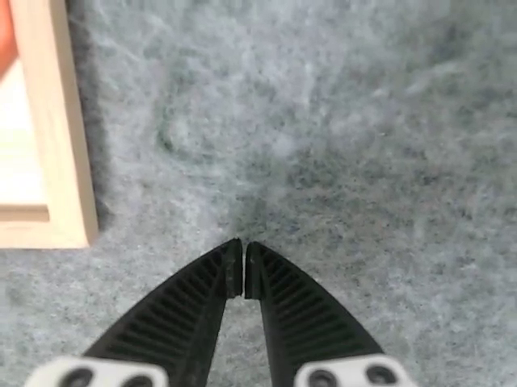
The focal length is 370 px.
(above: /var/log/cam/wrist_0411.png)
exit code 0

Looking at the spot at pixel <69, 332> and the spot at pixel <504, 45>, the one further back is the spot at pixel <69, 332>.
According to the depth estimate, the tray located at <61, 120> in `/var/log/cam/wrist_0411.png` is 10.4 cm from the camera.
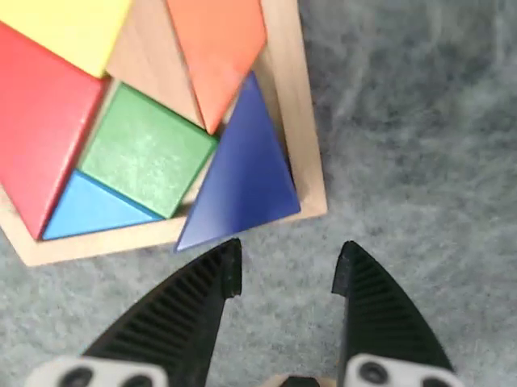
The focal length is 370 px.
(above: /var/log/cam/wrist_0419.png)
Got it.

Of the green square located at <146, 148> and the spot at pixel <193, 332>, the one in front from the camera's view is the spot at pixel <193, 332>.
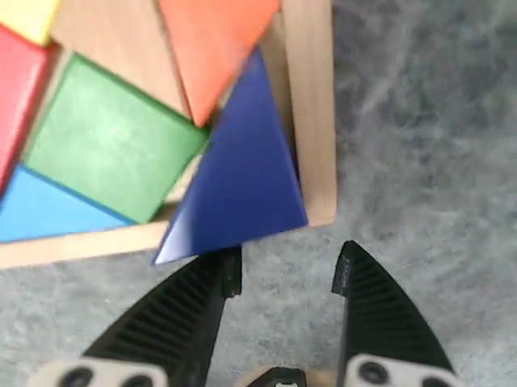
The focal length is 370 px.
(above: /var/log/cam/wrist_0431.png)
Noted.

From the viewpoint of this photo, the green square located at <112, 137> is 9.5 cm away.
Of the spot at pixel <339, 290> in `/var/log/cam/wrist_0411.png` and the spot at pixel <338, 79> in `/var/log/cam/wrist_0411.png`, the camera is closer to the spot at pixel <338, 79> in `/var/log/cam/wrist_0411.png`.
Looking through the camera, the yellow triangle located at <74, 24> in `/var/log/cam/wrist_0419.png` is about 10.9 cm away.
